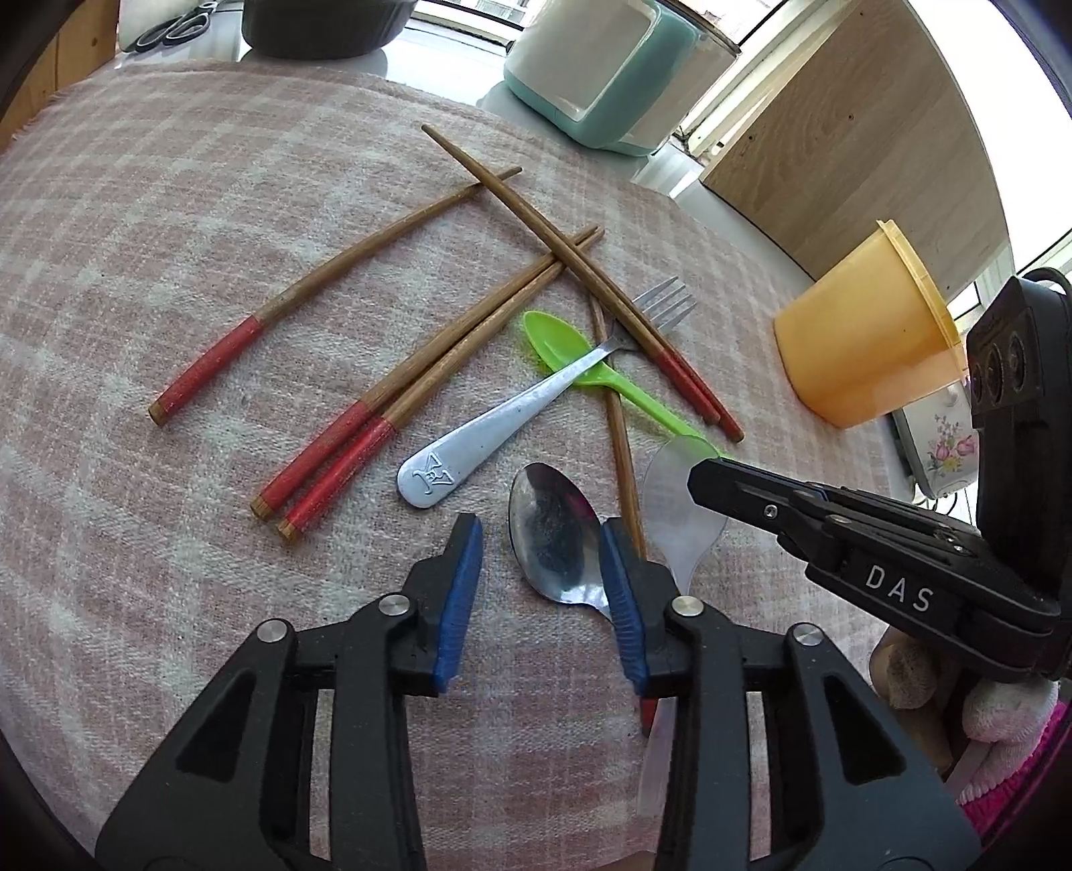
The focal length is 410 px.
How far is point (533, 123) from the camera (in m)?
0.261
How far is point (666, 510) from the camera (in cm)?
16.5
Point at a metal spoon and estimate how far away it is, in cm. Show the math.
Location: (557, 537)
Endpoints: (547, 465), (563, 604)
Span in the image = √((563 - 547)² + (604 - 465)²) = 140 px
Real span ≈ 4.8 cm
Depth = focal length · real span / span in the image = 410 · 4.8 / 140 = 14.1 cm
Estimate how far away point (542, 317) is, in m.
0.166
